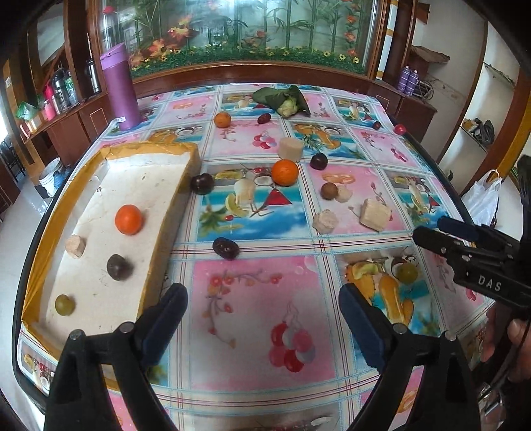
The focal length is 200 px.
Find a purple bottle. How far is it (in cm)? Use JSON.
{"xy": [128, 108], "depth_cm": 33.0}
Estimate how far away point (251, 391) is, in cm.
12.7
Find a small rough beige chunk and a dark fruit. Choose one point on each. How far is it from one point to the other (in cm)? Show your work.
Small rough beige chunk: at (375, 214), depth ~ 21.0 cm
Dark fruit: at (201, 184), depth ~ 23.4 cm
Gap across the image ~ 20.6 cm
Depth gap = 23.4 - 21.0 = 2.4 cm
Distance = sqrt(gap across the image**2 + depth gap**2) = sqrt(20.6**2 + 2.4**2) = 20.7 cm
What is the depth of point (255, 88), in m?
0.443
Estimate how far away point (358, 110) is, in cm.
43.4
